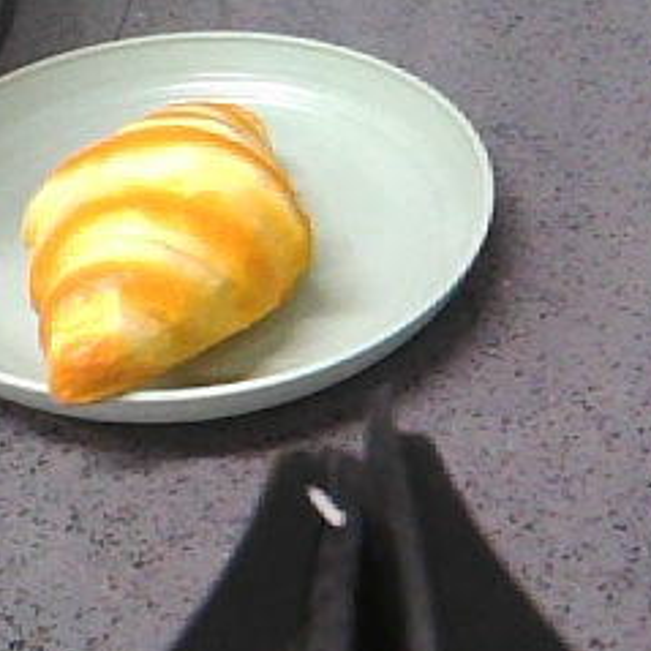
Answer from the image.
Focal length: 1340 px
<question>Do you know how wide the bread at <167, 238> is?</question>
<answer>7.8 cm</answer>
